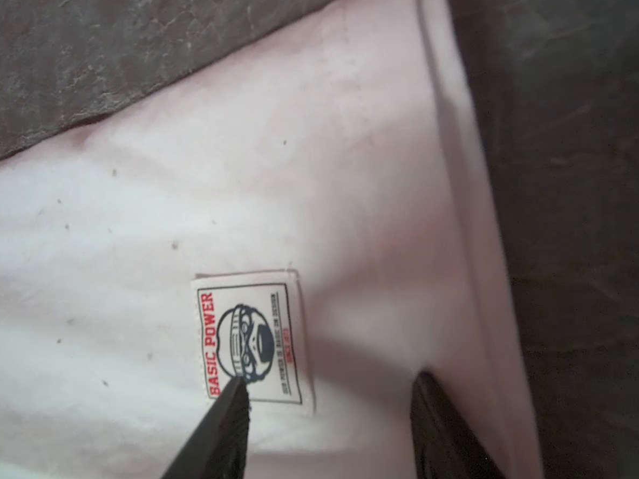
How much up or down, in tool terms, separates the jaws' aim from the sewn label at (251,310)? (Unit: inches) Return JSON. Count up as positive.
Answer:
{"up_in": 0.2}
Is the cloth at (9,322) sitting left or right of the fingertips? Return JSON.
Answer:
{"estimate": "left"}
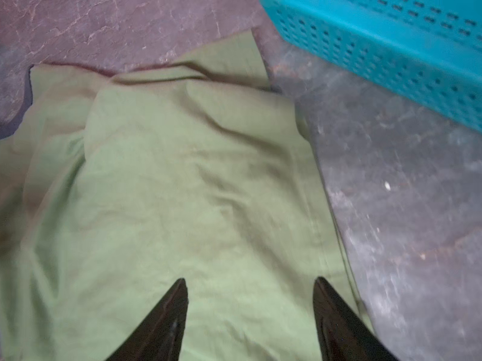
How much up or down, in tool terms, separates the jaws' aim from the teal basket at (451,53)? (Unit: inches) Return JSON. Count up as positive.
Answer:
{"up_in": 3.7}
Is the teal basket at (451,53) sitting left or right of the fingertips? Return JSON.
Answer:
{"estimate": "right"}
